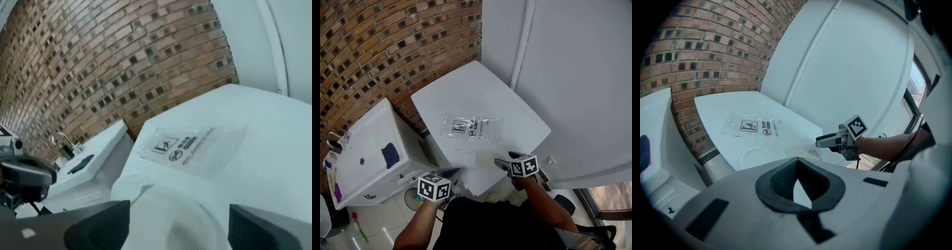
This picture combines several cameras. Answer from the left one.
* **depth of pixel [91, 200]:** 568 mm.
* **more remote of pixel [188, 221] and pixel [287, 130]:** Pixel [287, 130].
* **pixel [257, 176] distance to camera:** 136 mm.
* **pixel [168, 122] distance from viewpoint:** 566 mm.
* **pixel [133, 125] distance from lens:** 912 mm.
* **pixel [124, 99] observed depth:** 847 mm.
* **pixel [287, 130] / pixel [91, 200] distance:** 854 mm.
